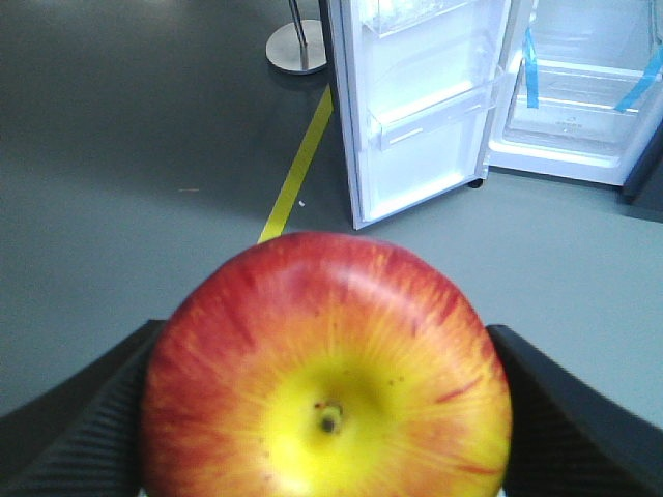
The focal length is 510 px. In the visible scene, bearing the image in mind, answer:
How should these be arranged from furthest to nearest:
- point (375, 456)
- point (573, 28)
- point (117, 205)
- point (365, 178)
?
1. point (117, 205)
2. point (573, 28)
3. point (365, 178)
4. point (375, 456)

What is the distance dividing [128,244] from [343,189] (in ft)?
2.07

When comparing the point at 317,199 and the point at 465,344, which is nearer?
the point at 465,344

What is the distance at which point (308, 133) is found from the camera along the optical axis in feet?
5.29

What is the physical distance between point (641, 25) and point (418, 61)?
70.1 cm

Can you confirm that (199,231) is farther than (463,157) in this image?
Yes

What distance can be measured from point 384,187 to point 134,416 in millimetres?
1179

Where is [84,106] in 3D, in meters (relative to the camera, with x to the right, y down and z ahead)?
(-0.868, -0.444, 1.823)

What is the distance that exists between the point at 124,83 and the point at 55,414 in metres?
2.00

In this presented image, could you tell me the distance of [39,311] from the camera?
138.0 centimetres

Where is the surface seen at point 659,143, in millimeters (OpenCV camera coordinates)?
(736, -198, 1153)

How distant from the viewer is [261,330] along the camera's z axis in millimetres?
92

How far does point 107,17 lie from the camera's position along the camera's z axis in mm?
2111

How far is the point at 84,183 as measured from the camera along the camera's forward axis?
161.7 cm

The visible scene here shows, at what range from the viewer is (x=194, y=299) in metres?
0.10

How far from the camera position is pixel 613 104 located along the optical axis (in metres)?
1.20

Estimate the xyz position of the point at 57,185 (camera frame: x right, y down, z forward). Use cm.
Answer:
(-85.9, -14.5, 162.6)

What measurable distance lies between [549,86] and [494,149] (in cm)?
22.3

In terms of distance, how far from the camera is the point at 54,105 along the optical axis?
1849 millimetres

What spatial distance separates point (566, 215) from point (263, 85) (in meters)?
1.05

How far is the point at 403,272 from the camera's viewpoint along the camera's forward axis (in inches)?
3.87

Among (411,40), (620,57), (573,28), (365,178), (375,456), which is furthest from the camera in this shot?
(573,28)

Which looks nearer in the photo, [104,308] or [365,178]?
[365,178]
